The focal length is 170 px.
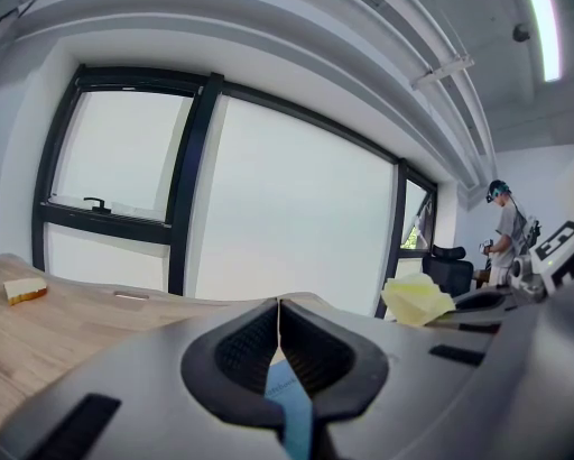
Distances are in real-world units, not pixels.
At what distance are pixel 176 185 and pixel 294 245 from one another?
2.450 feet

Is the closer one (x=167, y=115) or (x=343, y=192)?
(x=167, y=115)

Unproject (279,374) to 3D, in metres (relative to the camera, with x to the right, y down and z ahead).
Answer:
(-0.010, 0.272, 0.270)

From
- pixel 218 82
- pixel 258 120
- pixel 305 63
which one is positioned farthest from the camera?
pixel 258 120

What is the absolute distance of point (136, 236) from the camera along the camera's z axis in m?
0.65

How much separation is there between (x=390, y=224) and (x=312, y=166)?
94.0 centimetres

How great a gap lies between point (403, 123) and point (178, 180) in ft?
4.77

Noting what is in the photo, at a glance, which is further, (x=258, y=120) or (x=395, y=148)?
(x=395, y=148)

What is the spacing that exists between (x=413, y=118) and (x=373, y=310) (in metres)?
1.68

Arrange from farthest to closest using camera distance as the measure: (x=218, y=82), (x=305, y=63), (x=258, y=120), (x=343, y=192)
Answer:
(x=343, y=192), (x=258, y=120), (x=218, y=82), (x=305, y=63)

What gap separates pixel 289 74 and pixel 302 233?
91.6 cm

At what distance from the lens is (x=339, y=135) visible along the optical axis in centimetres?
111.5

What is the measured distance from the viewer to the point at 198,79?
2.136 feet

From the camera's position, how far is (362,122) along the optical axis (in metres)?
0.98

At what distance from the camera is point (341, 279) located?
1275 mm

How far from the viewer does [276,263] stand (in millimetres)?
1037

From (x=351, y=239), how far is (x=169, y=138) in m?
1.36

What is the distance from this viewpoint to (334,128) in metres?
1.05

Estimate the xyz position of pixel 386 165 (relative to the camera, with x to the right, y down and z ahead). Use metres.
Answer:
(0.917, -0.575, 1.377)

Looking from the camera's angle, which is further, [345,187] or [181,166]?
[345,187]

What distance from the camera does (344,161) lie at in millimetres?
1175

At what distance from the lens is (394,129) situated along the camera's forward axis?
0.97 meters

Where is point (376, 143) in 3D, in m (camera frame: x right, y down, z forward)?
(0.753, -0.709, 1.226)
